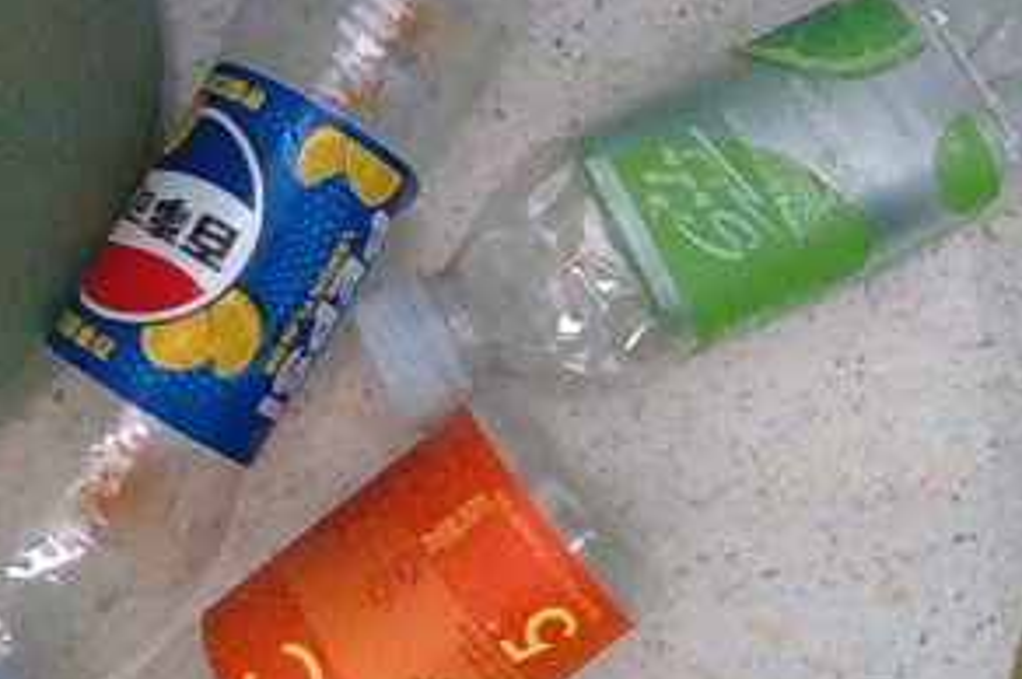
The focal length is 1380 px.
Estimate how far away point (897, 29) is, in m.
0.29
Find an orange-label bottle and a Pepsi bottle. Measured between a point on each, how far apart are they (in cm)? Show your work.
Orange-label bottle: pixel (432, 607), depth ≈ 27.1 cm
Pepsi bottle: pixel (89, 502), depth ≈ 29.5 cm
Gap in the image plane ≈ 7.3 cm
Depth gap = 29.5 - 27.1 = 2.4 cm
Total distance = sqrt(gap in the image plane^2 + depth gap^2) = sqrt(7.3^2 + 2.4^2) = 7.7 cm
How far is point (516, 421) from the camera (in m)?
0.32
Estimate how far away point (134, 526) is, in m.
0.30
